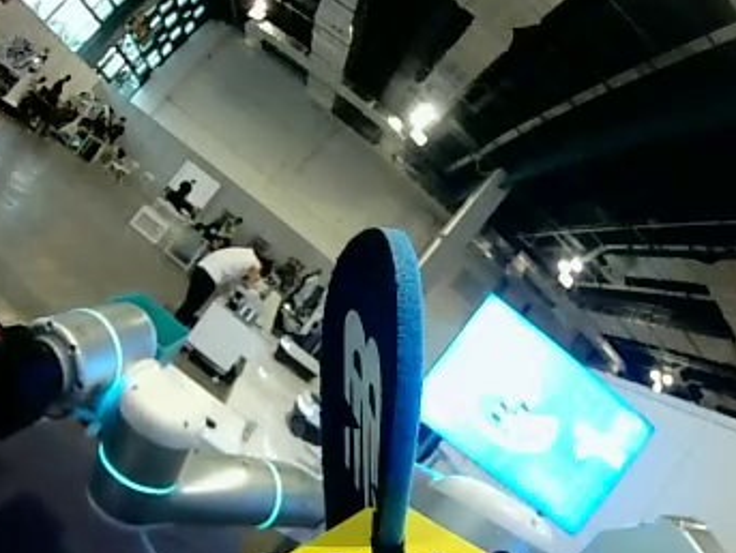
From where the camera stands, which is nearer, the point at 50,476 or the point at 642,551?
the point at 642,551

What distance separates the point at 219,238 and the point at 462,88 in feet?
15.01

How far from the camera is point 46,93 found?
622.7 cm

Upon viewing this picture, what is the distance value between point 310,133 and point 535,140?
433.1cm

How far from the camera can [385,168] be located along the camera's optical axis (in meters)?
8.72

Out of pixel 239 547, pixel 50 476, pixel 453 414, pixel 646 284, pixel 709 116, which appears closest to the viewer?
pixel 50 476

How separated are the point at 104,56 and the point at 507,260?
8.90m

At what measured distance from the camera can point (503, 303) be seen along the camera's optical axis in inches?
76.73

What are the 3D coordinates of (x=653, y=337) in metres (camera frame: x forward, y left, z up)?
(6.751, -4.966, -0.933)

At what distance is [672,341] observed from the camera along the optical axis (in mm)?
6481

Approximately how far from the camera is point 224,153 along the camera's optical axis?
8308 millimetres

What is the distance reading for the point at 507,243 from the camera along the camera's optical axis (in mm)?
8429

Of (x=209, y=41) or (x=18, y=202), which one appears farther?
(x=209, y=41)

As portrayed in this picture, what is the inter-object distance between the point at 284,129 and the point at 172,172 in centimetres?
229.4

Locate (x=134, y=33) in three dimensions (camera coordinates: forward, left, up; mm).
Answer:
(7205, 4621, 4965)

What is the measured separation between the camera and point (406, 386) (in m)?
0.09

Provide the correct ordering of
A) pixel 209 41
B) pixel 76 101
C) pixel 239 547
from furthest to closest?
pixel 209 41, pixel 76 101, pixel 239 547

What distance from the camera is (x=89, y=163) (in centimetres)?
728.1

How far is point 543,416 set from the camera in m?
1.80

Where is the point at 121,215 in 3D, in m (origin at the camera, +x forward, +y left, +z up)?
(6.648, 4.038, 1.109)

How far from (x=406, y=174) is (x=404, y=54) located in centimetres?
254.9

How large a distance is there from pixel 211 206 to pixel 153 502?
7971mm
